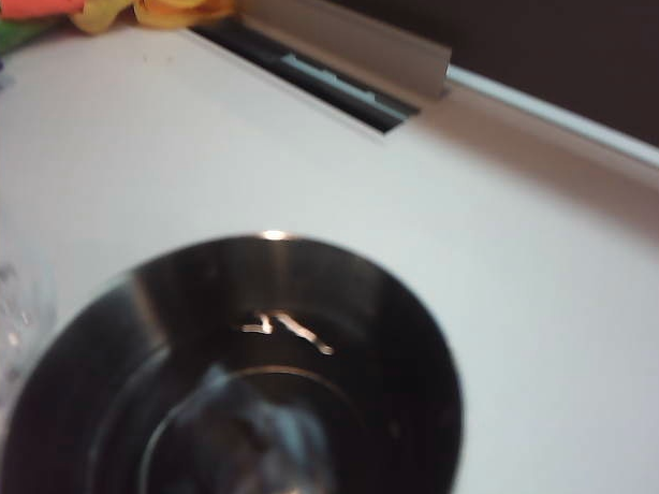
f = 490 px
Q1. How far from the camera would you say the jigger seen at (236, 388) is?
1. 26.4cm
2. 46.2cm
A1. 1. 26.4cm

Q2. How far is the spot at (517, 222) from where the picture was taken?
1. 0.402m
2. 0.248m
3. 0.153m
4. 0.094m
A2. 1. 0.402m

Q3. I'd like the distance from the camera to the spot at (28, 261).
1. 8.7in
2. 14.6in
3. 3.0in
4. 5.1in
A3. 2. 14.6in

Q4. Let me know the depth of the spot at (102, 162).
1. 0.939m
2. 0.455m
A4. 2. 0.455m

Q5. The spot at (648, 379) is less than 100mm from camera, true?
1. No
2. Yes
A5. 1. No

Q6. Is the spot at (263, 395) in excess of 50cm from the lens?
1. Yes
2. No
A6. 2. No

